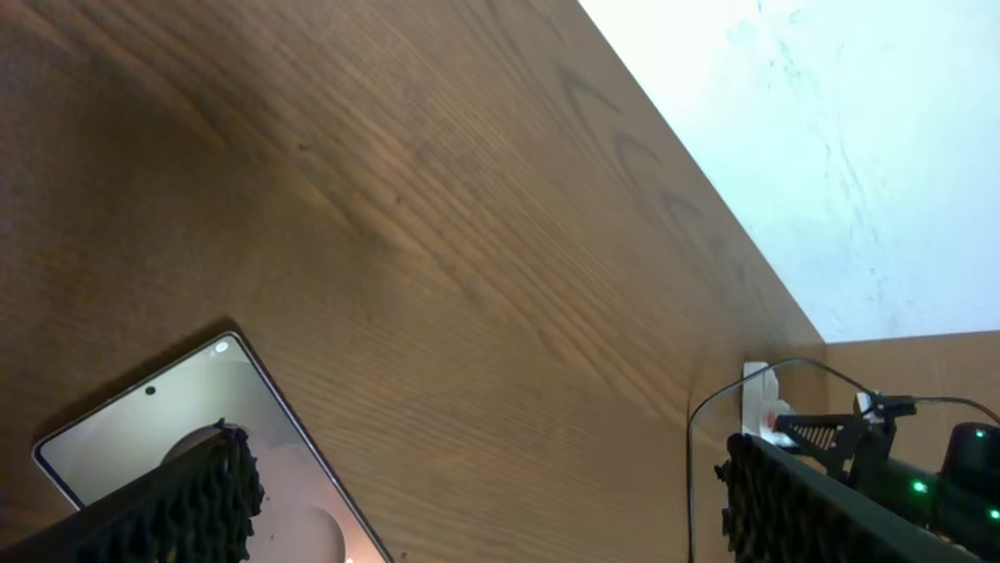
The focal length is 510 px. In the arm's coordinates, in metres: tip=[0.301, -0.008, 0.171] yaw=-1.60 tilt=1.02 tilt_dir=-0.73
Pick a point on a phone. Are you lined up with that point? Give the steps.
Phone: at (213, 385)
Where the gripper would land if lowered straight down: (192, 432)
Gap right in the picture ≈ 0.003 m
Gap up in the picture ≈ 0.019 m
Picture right, in the arm's axes = (cos(yaw), sin(yaw)) = (cos(-1.60), sin(-1.60)) = (-0.029, -1.000)
Picture up, in the arm's axes = (-sin(yaw), cos(yaw)) = (1.000, -0.029)
Move = gap right × picture right + gap up × picture up = 0.003 × (-0.029, -1.000) + 0.019 × (1.000, -0.029) = (0.019, -0.004) m
Target = tip + move = (0.301, -0.008) + (0.019, -0.004) = (0.320, -0.012) m
Length of the move = √(0.019² + (-0.004)²) = 0.019 m
Lined up (within 0.02 m)? 0.019 < 0.02, so yes
